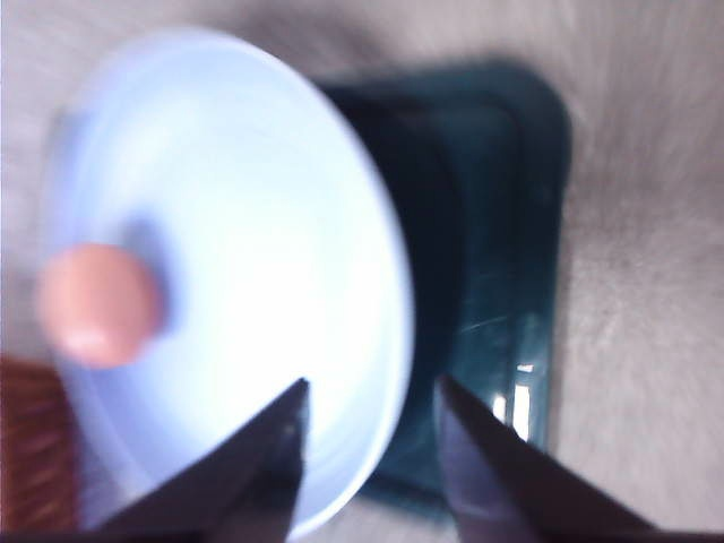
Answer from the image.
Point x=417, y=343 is 0 mm above the table.
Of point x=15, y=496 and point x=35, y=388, point x=35, y=388 is lower.
